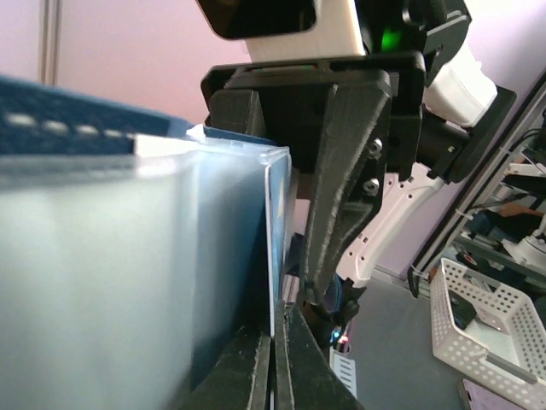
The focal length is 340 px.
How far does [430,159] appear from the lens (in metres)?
0.442

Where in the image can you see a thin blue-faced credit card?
[279,231]

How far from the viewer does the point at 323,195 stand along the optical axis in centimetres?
11.0

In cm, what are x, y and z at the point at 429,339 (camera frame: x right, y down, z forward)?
(32.6, 28.1, 67.9)

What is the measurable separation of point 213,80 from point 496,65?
2.215ft

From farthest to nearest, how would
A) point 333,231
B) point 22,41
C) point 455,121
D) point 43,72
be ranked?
point 43,72, point 22,41, point 455,121, point 333,231

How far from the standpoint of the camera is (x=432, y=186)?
444 mm

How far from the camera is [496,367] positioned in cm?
58.7

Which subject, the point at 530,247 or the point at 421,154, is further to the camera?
the point at 530,247

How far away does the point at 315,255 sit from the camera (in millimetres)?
102

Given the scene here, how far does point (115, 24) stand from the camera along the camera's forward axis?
2.358 feet

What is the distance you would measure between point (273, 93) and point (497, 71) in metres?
0.677

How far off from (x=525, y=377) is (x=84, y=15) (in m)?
1.112

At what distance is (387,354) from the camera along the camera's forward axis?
0.601m

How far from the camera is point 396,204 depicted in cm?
46.5

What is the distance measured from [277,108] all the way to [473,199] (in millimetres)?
709

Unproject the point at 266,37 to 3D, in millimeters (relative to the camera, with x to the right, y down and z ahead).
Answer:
(-2, -67, 136)

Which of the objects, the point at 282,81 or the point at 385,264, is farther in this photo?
the point at 385,264
